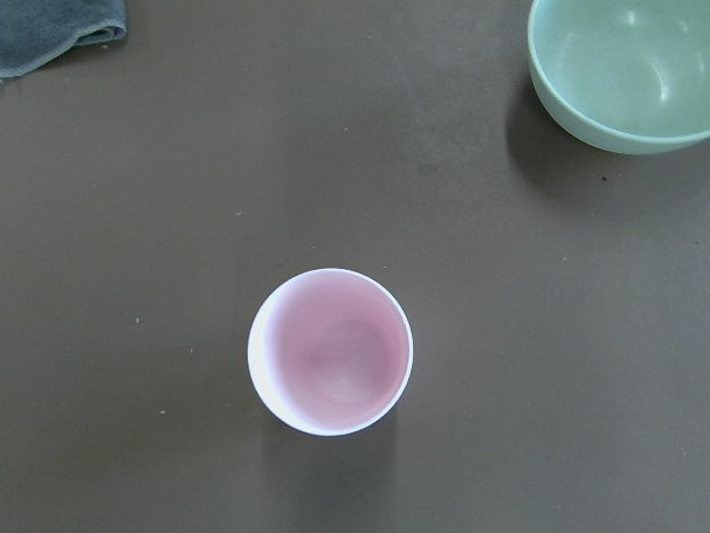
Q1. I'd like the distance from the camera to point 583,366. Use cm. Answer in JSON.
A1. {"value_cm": 31.4}

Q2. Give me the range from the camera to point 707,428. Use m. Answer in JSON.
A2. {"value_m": 0.299}

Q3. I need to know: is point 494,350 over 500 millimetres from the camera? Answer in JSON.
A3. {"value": false}

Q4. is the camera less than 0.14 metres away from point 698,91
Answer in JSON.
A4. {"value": false}

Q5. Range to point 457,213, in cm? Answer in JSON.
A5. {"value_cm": 34.4}

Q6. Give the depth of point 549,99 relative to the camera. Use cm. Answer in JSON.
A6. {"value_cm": 30.6}

